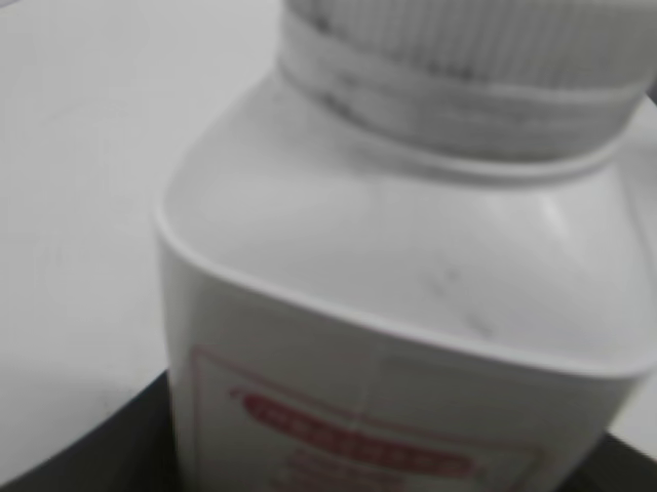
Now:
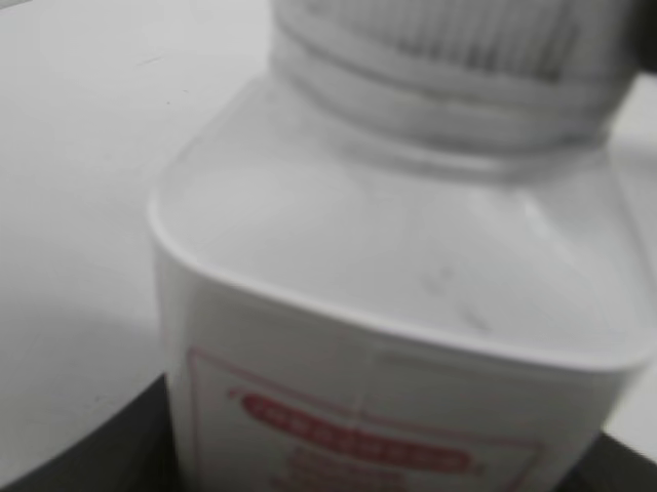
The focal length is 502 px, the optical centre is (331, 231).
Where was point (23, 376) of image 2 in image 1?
[9, 453]
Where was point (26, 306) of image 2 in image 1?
[3, 378]
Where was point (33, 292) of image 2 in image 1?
[9, 362]
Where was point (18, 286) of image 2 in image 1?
out of view
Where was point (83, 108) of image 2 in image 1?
[39, 146]
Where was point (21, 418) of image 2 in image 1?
out of view
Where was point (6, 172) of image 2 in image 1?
out of view
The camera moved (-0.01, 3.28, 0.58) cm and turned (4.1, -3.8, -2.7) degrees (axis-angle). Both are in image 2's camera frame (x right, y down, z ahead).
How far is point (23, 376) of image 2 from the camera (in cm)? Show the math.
In image 1: (9, 453)
Lens distortion: small
With the camera's turn undone = (9, 453) rotated by (-4.1, 3.8, 2.7) degrees = (34, 473)
Parallax in y = 473 − 376 = 97 px
Pixels from centre = 473 − 231 = 242 px
Depth = (focal length × move down − pixels from centre × move ahead) ÷ parallax = (502 × 3.28 − 242 × 0.58) ÷ 97 = (1646.56 − 140.36) ÷ 97 = 1506.2 ÷ 97 = 15.5 cm
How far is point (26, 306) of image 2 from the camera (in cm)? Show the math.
In image 1: (3, 378)
Lens distortion: small
With the camera's turn undone = (3, 378) rotated by (-4.1, 3.8, 2.7) degrees = (35, 396)
Parallax in y = 396 − 306 = 90 px
Pixels from centre = 396 − 231 = 165 px
Depth = (focal length × move down − pixels from centre × move ahead) ÷ parallax = (502 × 3.28 − 165 × 0.58) ÷ 90 = (1646.56 − 95.7) ÷ 90 = 1550.86 ÷ 90 = 17.2 cm
